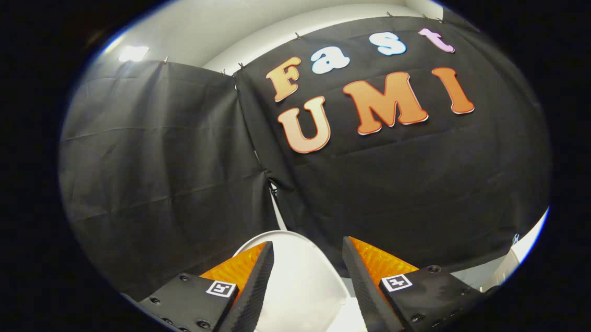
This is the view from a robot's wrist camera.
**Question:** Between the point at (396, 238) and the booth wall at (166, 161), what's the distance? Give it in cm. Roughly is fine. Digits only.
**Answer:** 133

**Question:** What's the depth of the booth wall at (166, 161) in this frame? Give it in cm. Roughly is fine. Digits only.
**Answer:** 67

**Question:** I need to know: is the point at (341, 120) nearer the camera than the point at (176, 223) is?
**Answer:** no

